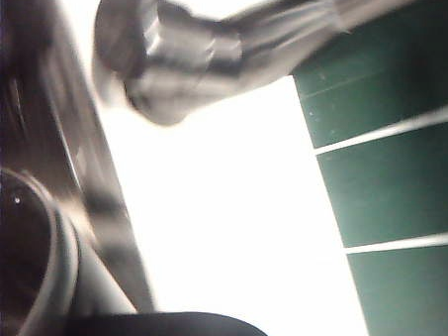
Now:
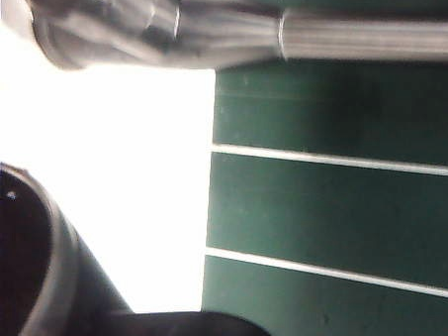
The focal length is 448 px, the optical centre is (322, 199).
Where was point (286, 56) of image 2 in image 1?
[346, 29]
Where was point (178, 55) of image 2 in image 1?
[249, 74]
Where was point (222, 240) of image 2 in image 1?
[355, 237]
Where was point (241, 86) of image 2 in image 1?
[320, 82]
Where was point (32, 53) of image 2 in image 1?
[136, 123]
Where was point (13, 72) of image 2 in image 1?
[127, 146]
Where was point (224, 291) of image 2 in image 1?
[371, 285]
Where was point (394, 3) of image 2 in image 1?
out of view
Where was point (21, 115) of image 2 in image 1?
[145, 180]
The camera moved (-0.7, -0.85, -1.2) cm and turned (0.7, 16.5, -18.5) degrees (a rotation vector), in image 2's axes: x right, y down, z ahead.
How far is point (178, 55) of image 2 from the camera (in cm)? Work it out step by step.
Same point in image 1: (249, 74)
Lens distortion: small
Without the rotation = (249, 74) rotated by (-0.7, -16.5, 18.5) degrees = (157, 30)
Parallax in y = 30 - 55 = -25 px
Pixels from centre = 30 - 199 = -169 px
Depth = (focal length × move down - pixels from centre × move ahead) / parallax = (448 × (-0.85) - (-169) × (-1.2)) / (-25) = (-380.8 - 202.8) / (-25) = -583.6 / (-25) = 23.3 cm
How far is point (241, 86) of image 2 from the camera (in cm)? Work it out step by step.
Same point in image 1: (320, 82)
Lens distortion: small
Without the rotation = (320, 82) rotated by (-0.7, -16.5, 18.5) degrees = (228, 69)
Parallax in y = 69 - 86 = -17 px
Pixels from centre = 69 - 199 = -130 px
Depth = (focal length × move down - pixels from centre × move ahead) / parallax = (448 × (-0.85) - (-130) × (-1.2)) / (-17) = (-380.8 - 156) / (-17) = -536.8 / (-17) = 31.6 cm
